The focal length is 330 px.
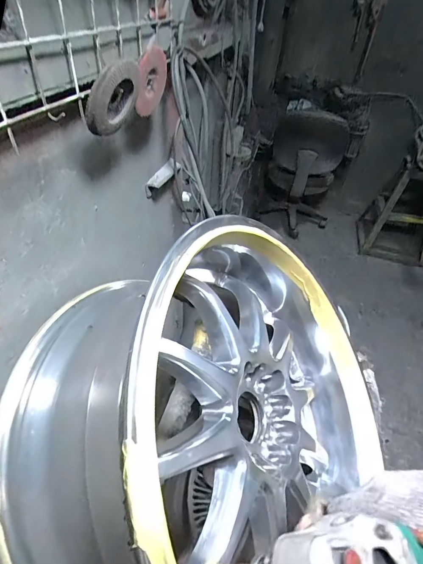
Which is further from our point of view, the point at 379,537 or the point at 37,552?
the point at 37,552

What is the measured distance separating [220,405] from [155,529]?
169mm

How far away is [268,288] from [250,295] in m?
0.078

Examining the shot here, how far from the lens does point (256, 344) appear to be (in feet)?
1.442

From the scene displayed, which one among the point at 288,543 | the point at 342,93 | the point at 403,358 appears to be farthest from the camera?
the point at 342,93

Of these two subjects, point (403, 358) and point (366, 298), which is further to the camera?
point (366, 298)

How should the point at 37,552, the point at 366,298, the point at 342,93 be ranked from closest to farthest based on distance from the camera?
the point at 37,552, the point at 342,93, the point at 366,298

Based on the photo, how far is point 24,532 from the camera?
1.054 feet

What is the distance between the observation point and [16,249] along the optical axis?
421 millimetres

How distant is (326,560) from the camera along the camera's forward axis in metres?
0.195

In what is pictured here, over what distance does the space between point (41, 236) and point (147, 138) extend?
297 millimetres

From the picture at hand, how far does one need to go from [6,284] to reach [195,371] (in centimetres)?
27.0

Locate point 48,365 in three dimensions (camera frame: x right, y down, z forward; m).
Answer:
(-0.192, 0.098, 0.386)

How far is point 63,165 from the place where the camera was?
0.454 meters

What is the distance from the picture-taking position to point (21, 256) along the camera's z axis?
431 millimetres

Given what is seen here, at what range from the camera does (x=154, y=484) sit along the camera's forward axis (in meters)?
0.209

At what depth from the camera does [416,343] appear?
155.8cm

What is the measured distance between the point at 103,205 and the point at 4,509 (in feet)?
1.449

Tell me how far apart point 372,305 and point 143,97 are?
1549mm

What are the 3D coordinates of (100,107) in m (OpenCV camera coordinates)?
(-0.135, -0.212, 0.397)

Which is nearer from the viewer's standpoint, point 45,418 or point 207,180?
point 45,418

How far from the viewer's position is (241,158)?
4.805 ft

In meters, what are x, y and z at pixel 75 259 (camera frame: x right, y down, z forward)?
(-0.226, -0.037, 0.543)
